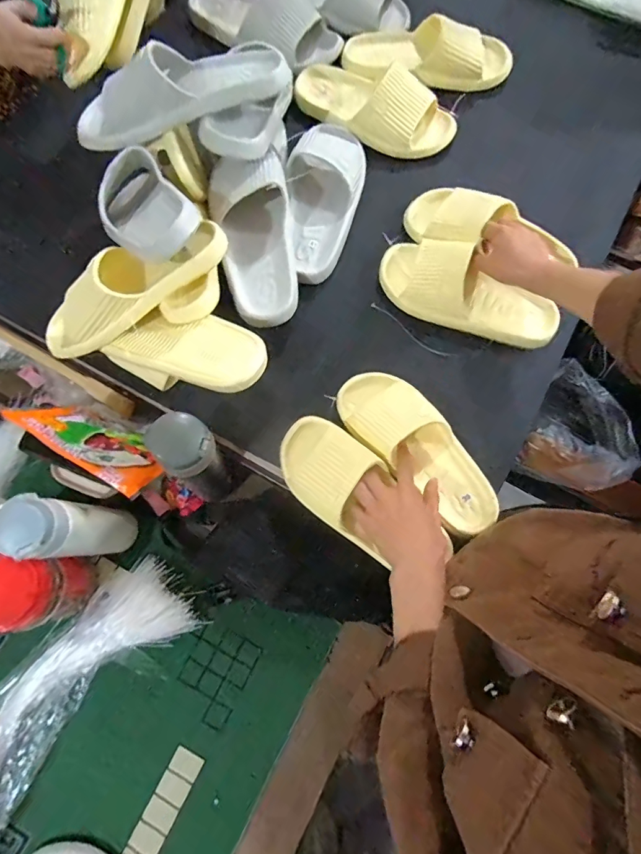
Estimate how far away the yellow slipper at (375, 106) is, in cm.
66.0
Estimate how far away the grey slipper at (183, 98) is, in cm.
55.7
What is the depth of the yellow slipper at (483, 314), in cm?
59.3
